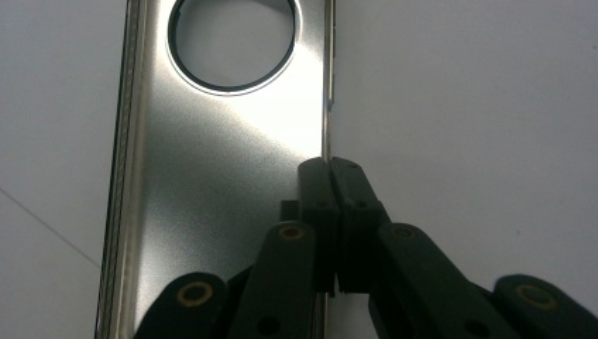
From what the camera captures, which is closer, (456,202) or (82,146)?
(456,202)

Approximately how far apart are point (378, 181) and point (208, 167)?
63mm

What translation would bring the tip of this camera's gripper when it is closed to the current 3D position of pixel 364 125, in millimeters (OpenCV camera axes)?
(17, -24, 8)

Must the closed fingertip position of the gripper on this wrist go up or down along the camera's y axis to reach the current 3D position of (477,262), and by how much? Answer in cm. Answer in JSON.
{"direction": "down", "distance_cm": 2.6}

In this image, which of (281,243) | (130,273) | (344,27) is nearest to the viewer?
(281,243)

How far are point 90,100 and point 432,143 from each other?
0.496 ft

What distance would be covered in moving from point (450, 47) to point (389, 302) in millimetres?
102

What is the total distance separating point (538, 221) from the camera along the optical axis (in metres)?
0.11

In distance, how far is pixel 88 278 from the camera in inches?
5.04

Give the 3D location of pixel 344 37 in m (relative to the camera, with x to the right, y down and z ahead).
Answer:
(0.019, -0.053, 0.124)

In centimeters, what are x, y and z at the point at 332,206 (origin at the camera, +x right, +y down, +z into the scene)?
(0.8, 0.9, 7.7)

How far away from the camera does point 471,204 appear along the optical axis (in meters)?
0.11

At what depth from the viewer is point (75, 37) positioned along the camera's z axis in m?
0.15

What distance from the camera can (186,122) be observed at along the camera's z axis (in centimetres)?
10.8

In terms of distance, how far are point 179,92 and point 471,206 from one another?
113mm

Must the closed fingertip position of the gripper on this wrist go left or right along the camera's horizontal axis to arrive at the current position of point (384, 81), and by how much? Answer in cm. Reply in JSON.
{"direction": "right", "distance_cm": 2.5}

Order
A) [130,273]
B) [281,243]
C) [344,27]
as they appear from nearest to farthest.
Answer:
[281,243] < [130,273] < [344,27]

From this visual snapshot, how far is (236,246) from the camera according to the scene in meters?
0.10

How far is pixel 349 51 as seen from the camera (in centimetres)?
12.5

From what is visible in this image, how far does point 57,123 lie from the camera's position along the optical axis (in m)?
0.14

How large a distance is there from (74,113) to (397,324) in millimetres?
159

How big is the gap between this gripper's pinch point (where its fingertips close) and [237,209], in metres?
0.03

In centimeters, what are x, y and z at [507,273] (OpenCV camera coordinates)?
(7.2, 3.6, 10.5)

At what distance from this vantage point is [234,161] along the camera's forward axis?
4.10 inches

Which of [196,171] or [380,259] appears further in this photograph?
[196,171]

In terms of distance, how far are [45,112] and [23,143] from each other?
18mm

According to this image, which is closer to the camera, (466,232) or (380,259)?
(380,259)
